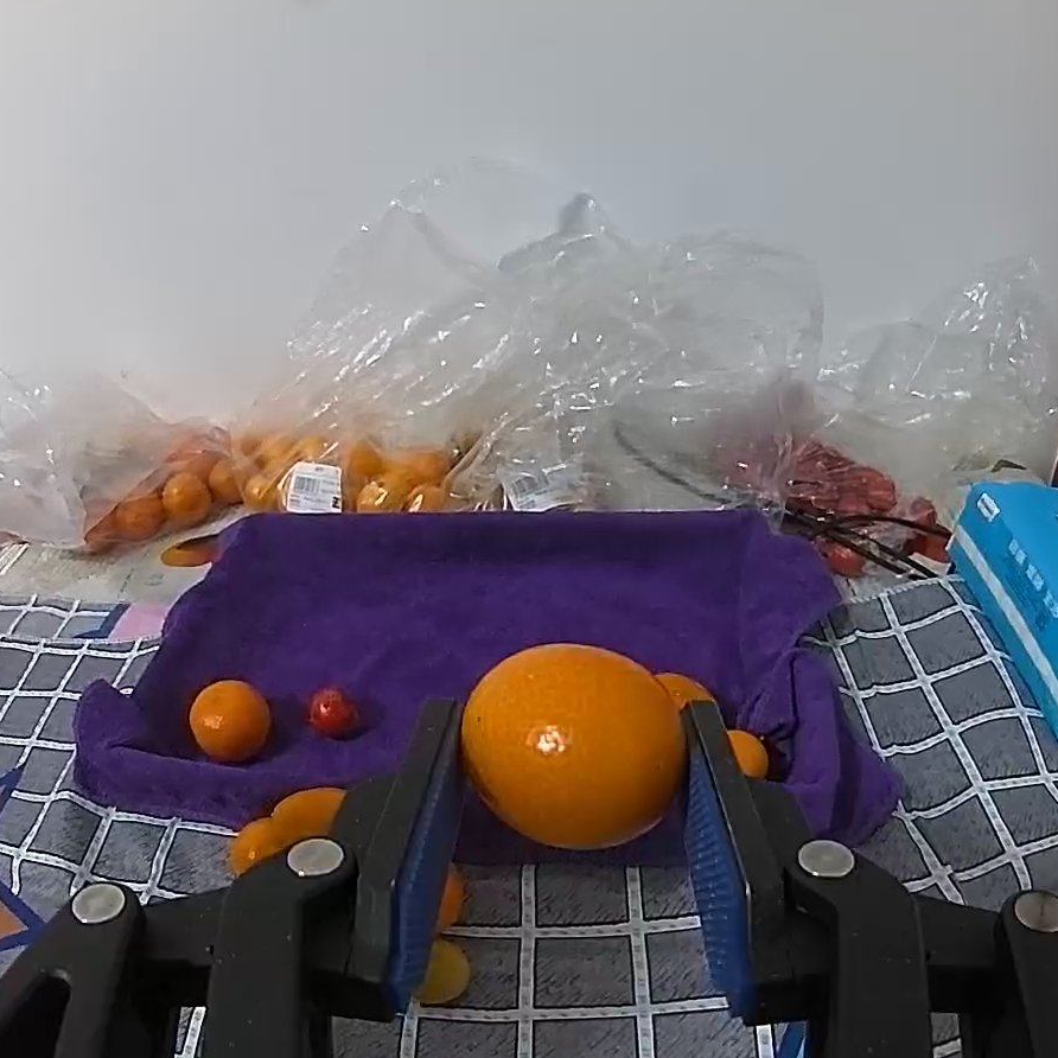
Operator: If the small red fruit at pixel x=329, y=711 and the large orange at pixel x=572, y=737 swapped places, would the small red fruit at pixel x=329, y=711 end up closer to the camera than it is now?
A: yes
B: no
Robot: A
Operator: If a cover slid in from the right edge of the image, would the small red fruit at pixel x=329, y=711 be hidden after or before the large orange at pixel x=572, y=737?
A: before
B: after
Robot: B
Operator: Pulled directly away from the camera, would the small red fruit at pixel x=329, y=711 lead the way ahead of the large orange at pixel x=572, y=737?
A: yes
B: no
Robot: A
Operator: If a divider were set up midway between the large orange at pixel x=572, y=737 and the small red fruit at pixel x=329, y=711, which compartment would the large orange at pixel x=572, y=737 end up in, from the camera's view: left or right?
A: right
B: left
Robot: A
